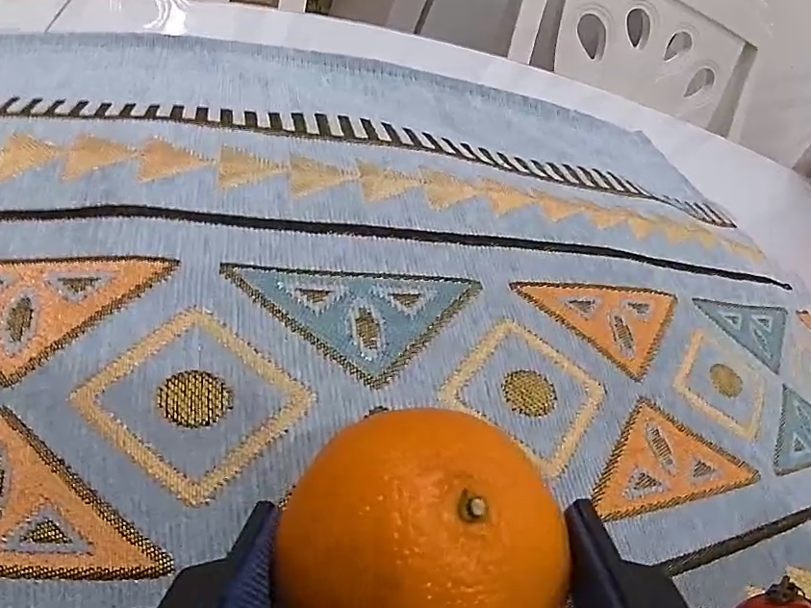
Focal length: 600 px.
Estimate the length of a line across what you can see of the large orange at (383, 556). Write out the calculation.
Physical span ≈ 5.4 cm
Endpoints: (273, 556), (570, 556)
Span in pixels = 570 − 273 = 297 px
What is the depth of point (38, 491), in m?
0.114
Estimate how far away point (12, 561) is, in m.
0.102
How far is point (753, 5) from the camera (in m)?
0.545
